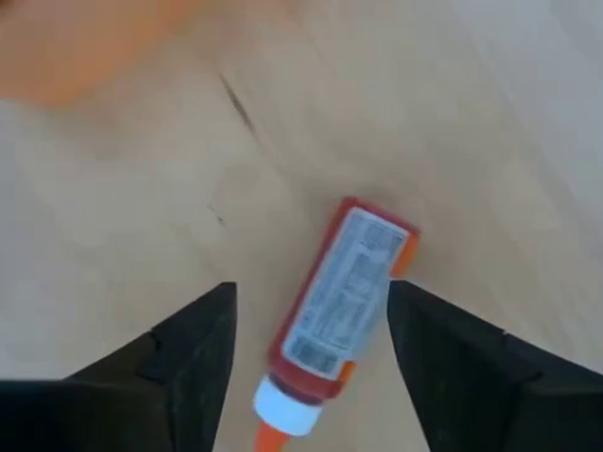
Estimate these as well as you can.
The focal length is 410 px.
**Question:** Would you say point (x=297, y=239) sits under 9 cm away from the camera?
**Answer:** no

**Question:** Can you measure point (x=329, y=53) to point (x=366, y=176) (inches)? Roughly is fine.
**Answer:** 2 in

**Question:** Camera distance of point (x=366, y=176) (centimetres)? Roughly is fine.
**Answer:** 18 cm

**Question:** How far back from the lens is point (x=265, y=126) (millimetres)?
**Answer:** 180 mm

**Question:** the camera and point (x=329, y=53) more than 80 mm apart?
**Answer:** yes

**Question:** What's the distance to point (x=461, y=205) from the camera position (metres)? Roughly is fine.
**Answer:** 0.18 m

